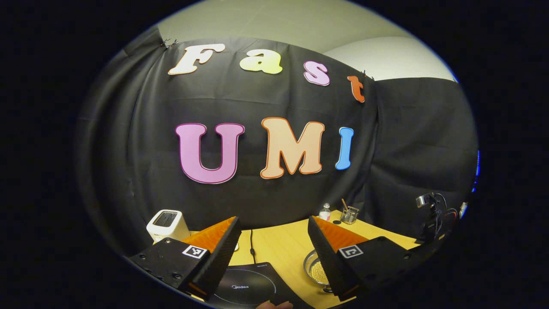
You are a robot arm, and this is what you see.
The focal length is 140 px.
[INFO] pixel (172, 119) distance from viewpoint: 45.1 centimeters
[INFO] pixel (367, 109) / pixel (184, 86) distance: 120.9 centimeters
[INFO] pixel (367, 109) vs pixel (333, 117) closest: Pixel (333, 117)
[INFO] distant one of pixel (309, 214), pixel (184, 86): Pixel (309, 214)
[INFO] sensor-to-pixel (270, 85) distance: 56.3 centimeters
